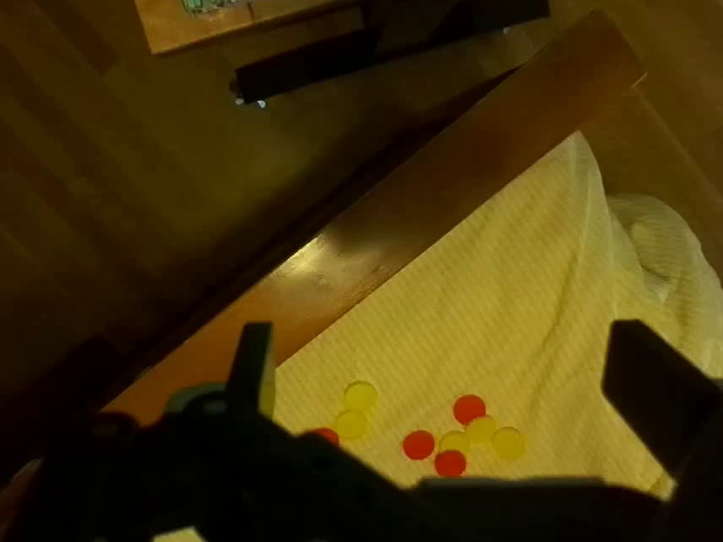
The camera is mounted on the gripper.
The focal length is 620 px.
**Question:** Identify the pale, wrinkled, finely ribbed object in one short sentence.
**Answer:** It is a piece of cream or yellowish fabric.

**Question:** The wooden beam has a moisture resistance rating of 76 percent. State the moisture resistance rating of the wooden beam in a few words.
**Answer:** 76 percent

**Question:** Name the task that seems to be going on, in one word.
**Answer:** Sorting

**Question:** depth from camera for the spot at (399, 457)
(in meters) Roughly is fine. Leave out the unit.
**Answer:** 0.6

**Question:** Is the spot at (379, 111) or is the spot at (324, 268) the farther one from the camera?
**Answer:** spot at (379, 111)

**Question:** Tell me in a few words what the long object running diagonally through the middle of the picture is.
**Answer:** A brown wooden beam

